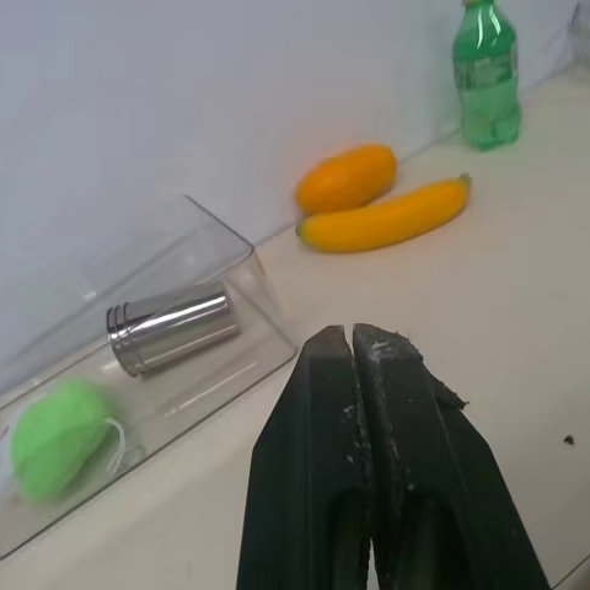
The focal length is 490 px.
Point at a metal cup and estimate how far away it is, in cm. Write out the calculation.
Location: (171, 328)
Edge pixels: (110, 347), (233, 306)
Size in the image = √((233 - 110)² + (347 - 306)²) = 130 px
Actual size ≈ 9.6 cm
Depth = focal length · actual size / size in the image = 490 · 9.6 / 130 = 36.2 cm
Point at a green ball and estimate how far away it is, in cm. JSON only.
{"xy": [58, 435], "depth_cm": 30.9}
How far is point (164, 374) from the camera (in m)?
0.38
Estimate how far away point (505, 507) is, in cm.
5.9
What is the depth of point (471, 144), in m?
0.53
